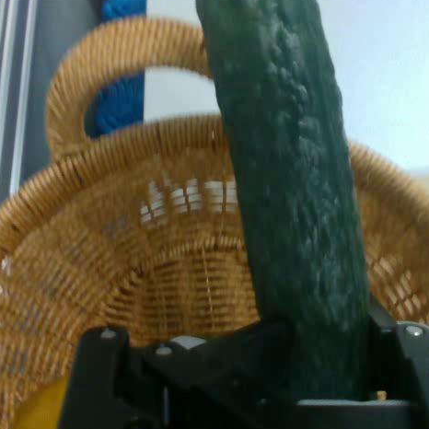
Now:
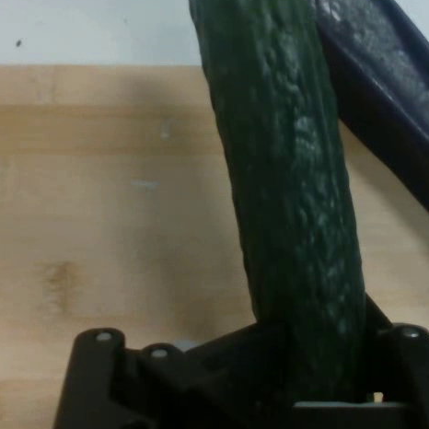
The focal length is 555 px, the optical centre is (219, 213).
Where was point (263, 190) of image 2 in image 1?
moved
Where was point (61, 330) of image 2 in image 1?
out of view
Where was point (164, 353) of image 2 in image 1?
on the gripper
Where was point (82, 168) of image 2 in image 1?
out of view
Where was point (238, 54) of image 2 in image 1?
moved
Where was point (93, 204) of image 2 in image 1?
out of view
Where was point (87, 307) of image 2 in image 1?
out of view
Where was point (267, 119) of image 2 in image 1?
moved
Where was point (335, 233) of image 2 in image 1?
moved
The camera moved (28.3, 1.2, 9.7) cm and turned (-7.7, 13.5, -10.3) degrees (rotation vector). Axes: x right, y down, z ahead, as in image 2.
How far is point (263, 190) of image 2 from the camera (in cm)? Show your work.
In image 1: it moved, so can't triangulate
Depth by eye: about 14.9 cm
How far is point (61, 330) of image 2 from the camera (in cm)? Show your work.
In image 1: out of view, so can't triangulate
Depth by eye: about 22.1 cm
